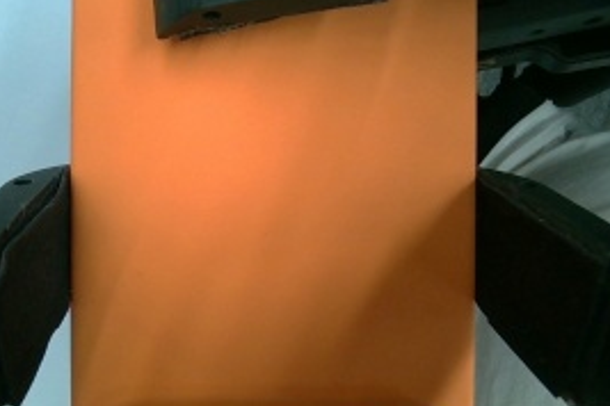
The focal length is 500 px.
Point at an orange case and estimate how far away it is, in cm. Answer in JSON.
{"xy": [275, 163], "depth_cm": 8.4}
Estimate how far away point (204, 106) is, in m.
0.08
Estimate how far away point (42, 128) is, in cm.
21.1
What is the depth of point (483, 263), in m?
0.08
